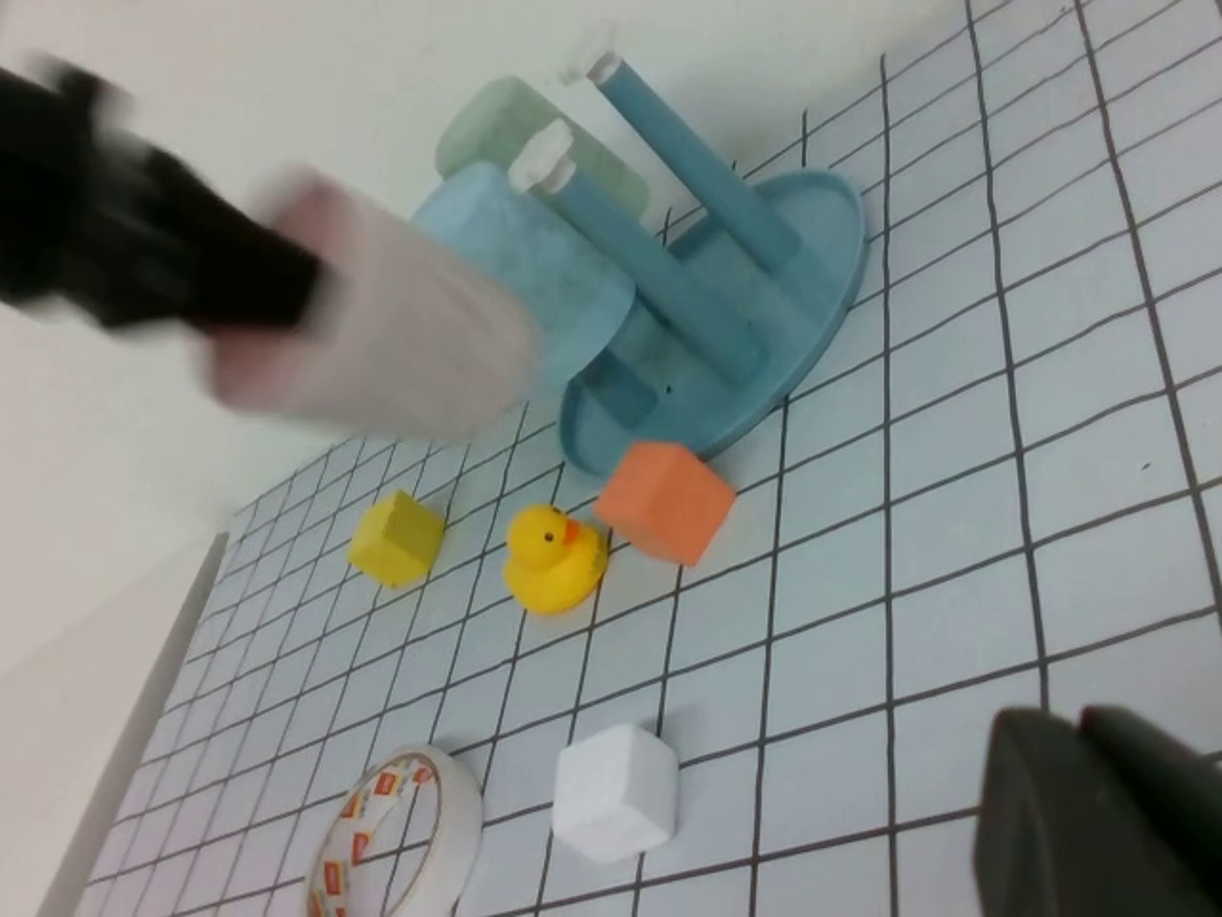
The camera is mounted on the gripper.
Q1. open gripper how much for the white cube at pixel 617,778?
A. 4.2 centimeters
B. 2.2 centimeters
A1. A

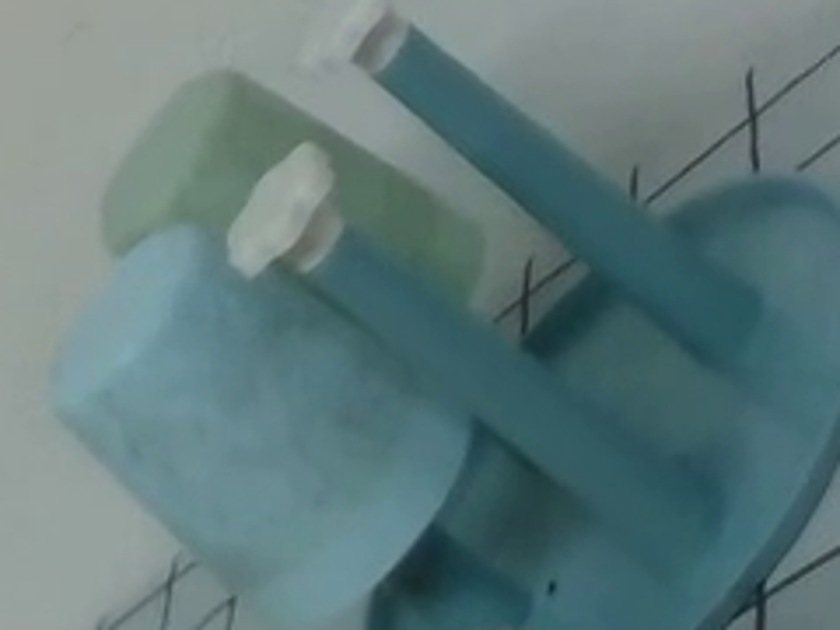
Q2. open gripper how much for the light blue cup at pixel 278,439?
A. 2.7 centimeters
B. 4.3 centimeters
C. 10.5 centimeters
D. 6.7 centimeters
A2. D

